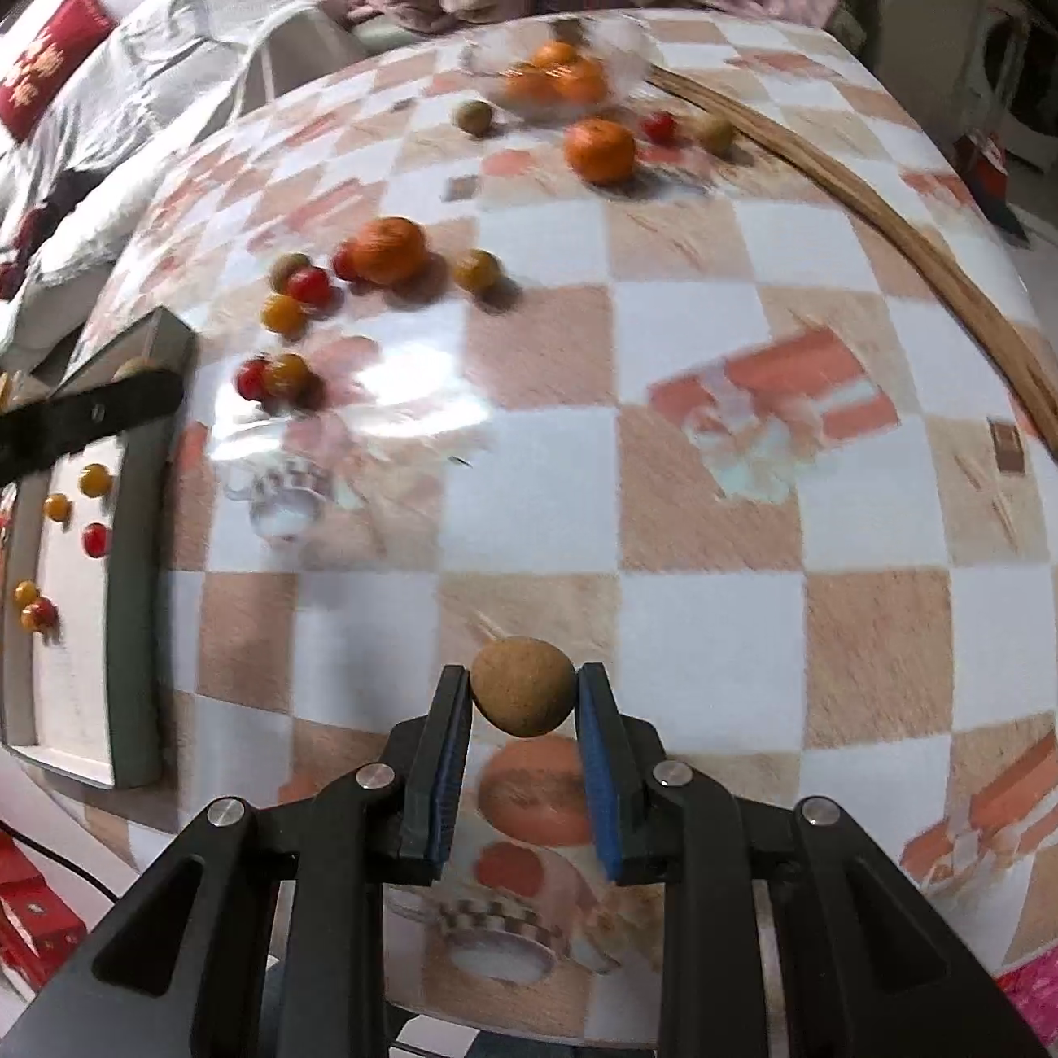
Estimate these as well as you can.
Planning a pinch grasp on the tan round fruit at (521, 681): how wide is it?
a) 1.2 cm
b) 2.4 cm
b) 2.4 cm
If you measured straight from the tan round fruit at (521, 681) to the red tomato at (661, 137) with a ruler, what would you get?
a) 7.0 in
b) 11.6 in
b) 11.6 in
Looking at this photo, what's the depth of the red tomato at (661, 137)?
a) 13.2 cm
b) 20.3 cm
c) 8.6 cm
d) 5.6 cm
b) 20.3 cm
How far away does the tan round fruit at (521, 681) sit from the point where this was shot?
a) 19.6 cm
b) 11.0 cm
b) 11.0 cm
